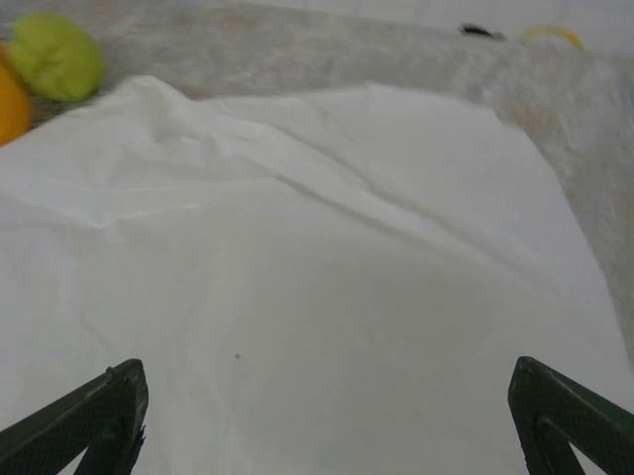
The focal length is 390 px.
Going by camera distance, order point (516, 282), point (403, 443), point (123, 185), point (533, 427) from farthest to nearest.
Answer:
1. point (123, 185)
2. point (516, 282)
3. point (403, 443)
4. point (533, 427)

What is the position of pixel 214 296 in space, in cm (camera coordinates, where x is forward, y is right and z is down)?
(26.9, -7.4, 4.1)

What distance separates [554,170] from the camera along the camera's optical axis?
0.33m

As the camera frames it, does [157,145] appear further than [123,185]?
Yes

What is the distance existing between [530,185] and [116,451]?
33.7 centimetres

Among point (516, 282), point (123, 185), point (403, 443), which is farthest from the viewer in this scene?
point (123, 185)

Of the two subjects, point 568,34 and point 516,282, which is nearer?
point 516,282

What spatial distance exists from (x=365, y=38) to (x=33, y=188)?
0.34 meters

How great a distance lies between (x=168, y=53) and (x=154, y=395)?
12.77 inches

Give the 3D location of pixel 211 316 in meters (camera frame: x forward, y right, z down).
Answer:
(0.263, -0.074, 0.053)

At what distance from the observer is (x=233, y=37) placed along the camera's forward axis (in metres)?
0.40

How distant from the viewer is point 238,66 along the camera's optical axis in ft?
1.25

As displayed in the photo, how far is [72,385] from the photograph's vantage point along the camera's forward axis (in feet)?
0.79

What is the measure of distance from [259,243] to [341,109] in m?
0.15

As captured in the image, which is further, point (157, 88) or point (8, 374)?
point (157, 88)

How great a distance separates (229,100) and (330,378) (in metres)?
0.26

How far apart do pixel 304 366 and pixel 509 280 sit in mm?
160

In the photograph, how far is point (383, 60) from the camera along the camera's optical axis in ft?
1.28

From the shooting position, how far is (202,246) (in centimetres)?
28.7

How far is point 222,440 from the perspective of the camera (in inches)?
8.94

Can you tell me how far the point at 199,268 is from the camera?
0.914 ft

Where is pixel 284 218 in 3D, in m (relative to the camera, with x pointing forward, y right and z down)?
(0.300, -0.028, -0.015)

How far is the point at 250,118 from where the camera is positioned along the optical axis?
13.72 inches
